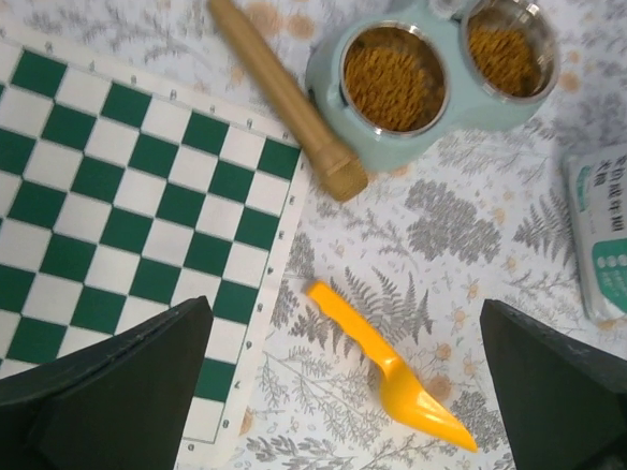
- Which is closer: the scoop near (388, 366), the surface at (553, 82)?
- The scoop near (388, 366).
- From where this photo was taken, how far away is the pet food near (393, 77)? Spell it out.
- Nineteen inches.
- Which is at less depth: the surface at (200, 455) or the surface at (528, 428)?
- The surface at (528, 428).
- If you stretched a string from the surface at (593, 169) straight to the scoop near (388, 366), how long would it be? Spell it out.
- Thirteen inches.
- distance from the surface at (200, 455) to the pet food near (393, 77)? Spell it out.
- Sixteen inches.
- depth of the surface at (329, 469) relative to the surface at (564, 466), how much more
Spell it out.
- Fourteen inches.
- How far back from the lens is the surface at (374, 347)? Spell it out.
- Seventeen inches.
